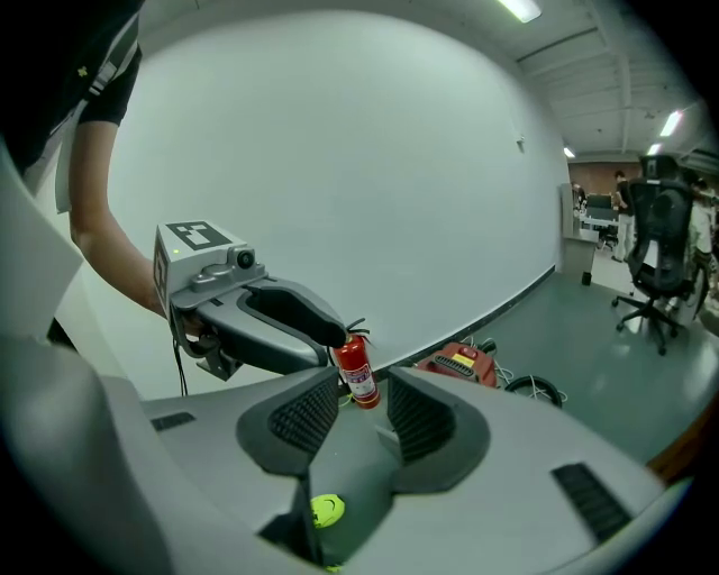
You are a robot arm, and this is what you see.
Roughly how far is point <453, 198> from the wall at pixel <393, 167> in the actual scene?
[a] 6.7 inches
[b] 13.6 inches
[b]
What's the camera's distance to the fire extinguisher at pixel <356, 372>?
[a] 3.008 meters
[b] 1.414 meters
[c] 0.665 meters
[c]
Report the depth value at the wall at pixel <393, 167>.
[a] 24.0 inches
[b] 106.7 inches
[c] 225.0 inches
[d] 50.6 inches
[a]
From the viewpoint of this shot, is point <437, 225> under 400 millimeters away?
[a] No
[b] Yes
[a]
